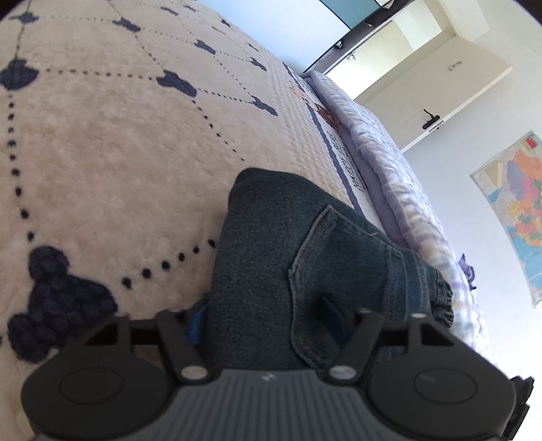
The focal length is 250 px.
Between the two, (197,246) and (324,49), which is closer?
(197,246)

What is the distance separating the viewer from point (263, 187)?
0.517 ft

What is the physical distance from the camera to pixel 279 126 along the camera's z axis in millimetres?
405

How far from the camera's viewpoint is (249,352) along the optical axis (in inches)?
4.39

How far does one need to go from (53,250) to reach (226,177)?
160 millimetres

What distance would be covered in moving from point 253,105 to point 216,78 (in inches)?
3.18

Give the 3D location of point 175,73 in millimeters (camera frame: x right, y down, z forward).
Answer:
(-125, -223, 272)

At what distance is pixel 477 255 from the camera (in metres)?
1.21

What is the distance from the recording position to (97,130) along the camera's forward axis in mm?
143

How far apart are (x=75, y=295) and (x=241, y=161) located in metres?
0.21

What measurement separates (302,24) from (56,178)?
165.4 centimetres

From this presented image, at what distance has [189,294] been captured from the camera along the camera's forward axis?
0.14 metres

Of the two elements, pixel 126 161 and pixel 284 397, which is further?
pixel 126 161

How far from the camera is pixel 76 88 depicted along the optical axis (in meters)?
0.14

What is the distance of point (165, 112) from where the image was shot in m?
0.21

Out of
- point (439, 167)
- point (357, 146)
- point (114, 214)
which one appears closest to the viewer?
point (114, 214)

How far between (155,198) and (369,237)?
6.19 inches

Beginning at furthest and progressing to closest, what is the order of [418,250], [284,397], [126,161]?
[418,250] → [126,161] → [284,397]

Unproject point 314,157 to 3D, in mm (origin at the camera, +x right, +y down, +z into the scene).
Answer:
(82, -145, 430)

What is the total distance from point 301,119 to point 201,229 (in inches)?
18.06

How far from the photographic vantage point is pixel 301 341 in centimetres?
12.5

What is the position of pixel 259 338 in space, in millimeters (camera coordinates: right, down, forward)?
(-4, 48, 117)

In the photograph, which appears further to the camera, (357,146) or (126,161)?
(357,146)
